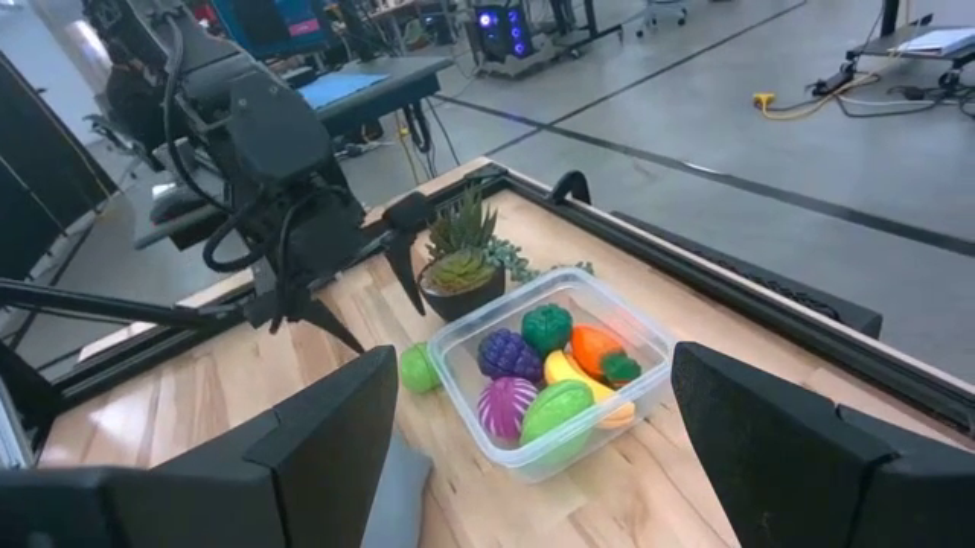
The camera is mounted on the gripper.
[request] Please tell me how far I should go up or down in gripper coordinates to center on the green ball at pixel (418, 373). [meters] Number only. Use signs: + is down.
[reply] 0.20
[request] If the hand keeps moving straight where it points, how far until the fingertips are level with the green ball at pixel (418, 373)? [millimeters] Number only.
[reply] 325
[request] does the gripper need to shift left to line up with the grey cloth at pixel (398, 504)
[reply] yes
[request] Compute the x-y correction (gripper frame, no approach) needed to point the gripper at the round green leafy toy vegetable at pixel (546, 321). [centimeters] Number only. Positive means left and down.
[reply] -4, 15
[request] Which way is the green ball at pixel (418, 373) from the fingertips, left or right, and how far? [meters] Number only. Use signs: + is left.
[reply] 0.08
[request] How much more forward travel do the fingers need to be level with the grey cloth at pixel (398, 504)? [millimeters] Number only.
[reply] 190
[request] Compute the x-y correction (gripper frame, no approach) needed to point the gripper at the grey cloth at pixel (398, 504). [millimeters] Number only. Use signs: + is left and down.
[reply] 79, 234
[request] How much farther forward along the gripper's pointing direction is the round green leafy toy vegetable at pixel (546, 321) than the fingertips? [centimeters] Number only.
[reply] 32
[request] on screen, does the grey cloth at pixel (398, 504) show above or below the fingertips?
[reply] below
